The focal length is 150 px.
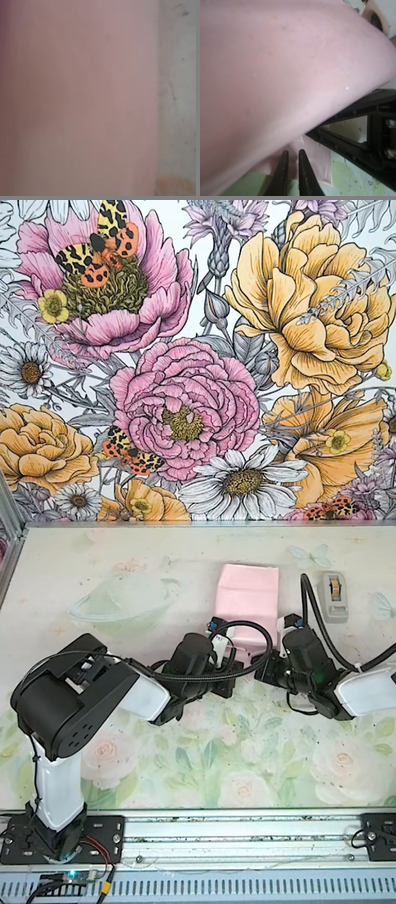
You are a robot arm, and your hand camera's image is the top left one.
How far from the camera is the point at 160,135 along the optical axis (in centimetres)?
7.9

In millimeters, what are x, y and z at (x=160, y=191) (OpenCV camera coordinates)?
(26, 39, 75)

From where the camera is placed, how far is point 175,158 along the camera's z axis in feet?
0.25

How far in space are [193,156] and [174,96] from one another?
0.078 feet

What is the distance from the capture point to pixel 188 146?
0.07 metres

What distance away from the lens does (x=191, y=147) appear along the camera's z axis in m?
0.07

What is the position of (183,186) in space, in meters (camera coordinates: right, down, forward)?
(0.033, 0.034, 0.073)

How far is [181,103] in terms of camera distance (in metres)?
0.08

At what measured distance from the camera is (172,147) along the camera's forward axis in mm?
77

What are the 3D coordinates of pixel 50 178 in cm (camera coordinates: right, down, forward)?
(-1.9, 3.1, 5.7)

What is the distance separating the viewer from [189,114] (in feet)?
0.25

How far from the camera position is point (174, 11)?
0.279ft

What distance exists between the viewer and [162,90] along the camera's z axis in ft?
0.27
